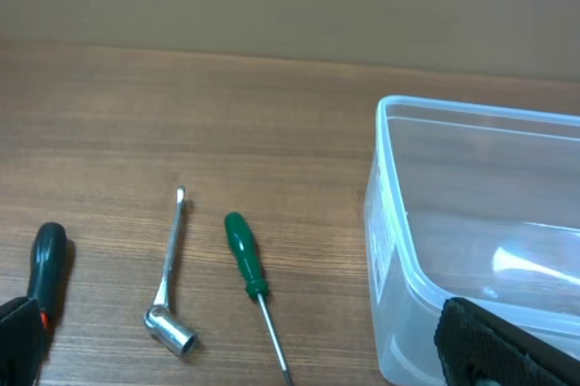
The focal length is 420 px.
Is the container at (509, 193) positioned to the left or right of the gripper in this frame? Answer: right
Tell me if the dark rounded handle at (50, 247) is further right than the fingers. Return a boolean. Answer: False
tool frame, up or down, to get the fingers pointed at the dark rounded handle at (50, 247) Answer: down
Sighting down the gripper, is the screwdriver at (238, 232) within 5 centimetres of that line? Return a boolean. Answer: False
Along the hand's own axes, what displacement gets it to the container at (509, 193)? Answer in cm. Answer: right 21.5, then down 9.3, then forward 22.2
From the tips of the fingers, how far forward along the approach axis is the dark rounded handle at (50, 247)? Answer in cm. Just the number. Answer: 15.8
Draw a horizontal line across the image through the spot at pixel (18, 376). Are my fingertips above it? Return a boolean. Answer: True
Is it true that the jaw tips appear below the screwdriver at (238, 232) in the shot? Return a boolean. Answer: True
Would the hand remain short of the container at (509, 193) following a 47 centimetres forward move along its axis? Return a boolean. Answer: False
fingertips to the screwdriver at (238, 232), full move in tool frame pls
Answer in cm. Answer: left 0.4, then down 10.7, then forward 18.8
